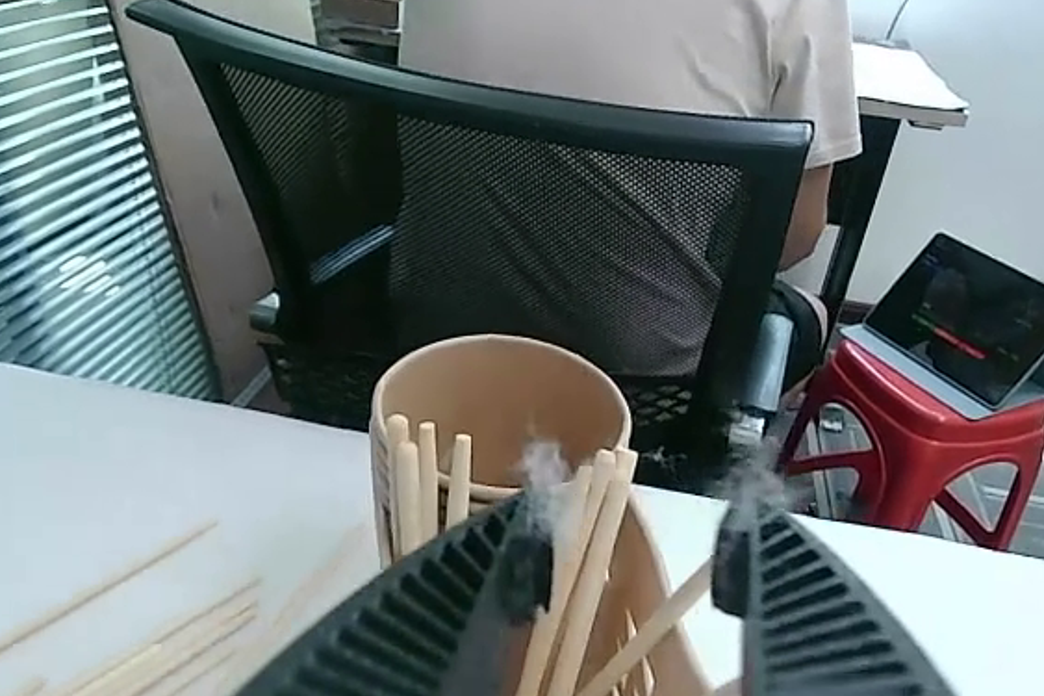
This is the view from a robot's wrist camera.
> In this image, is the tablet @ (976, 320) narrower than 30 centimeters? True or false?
true
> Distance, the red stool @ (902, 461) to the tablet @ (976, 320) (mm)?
224 millimeters
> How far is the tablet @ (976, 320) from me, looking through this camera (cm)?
116.7 centimeters
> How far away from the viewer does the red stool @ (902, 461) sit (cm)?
113.8 centimeters
